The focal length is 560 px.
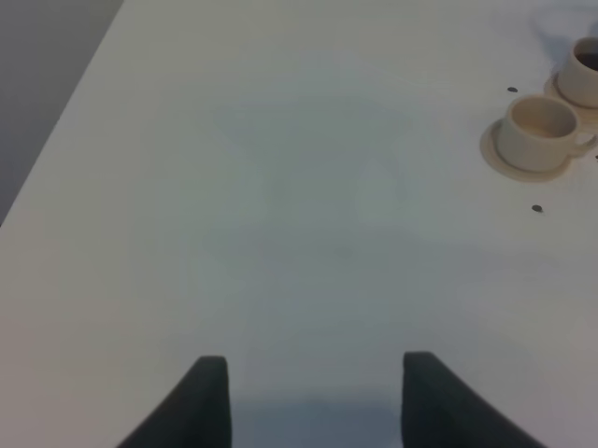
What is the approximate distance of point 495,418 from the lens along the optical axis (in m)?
0.091

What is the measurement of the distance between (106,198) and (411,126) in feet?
0.712

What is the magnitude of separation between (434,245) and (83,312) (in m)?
0.208

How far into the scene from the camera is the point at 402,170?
38.3cm

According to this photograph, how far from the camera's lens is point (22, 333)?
1.043 ft

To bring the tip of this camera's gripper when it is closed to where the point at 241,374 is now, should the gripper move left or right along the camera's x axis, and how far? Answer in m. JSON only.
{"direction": "left", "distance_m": 0.036}

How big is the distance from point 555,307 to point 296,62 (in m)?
0.270

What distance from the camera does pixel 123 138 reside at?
411 millimetres

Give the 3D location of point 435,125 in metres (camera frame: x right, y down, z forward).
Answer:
(0.094, -0.073, 0.408)

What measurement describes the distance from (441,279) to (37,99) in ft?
1.566

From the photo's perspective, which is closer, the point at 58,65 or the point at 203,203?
the point at 203,203

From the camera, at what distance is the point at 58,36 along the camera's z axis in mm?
558

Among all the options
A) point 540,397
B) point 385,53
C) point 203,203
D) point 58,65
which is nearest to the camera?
point 540,397

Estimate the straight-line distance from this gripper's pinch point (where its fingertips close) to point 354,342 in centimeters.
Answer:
18.9

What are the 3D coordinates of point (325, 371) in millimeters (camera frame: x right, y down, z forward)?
(11, 76, 299)

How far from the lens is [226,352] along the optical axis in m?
0.309

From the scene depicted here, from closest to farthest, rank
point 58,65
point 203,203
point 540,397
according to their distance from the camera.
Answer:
1. point 540,397
2. point 203,203
3. point 58,65

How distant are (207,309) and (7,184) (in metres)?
0.451

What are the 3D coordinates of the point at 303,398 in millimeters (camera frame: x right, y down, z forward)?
(-1, 87, 291)

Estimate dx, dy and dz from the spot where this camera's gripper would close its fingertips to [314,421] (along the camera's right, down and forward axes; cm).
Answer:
(0.2, 6.7, 16.0)

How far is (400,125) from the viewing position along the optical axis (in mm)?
409

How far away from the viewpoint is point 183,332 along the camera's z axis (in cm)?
31.6

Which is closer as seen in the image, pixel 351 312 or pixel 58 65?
pixel 351 312

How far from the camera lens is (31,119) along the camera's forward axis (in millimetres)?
613

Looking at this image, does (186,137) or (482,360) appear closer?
(482,360)

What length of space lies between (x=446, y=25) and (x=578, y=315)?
27.6 cm

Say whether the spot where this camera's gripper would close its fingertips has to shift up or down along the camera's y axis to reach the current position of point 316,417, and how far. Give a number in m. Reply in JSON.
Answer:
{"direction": "down", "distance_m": 0.065}
